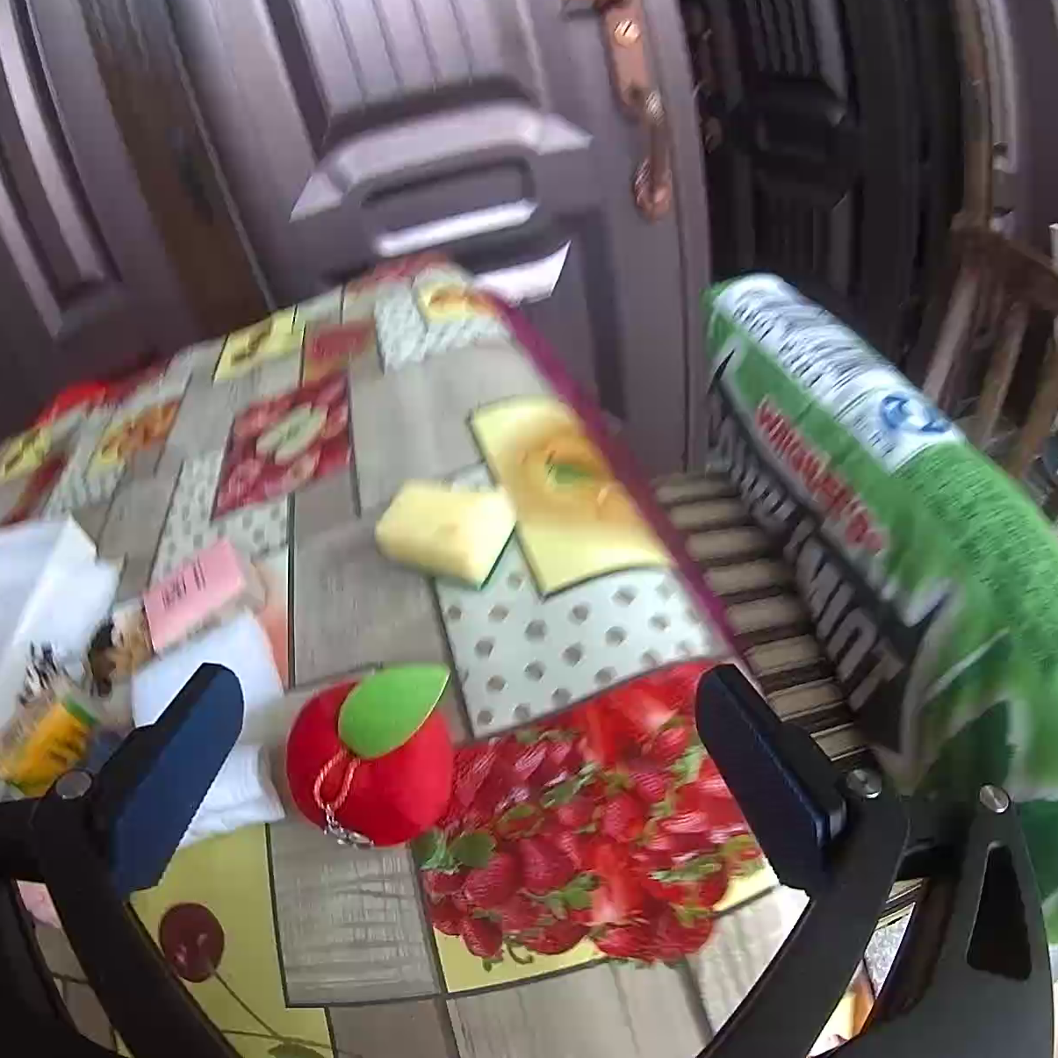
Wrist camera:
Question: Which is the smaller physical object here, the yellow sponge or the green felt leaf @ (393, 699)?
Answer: The green felt leaf

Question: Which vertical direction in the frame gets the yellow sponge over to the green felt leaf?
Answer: Down

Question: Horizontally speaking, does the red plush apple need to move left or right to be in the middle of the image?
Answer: Right

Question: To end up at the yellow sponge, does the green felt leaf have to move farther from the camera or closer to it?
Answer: Farther

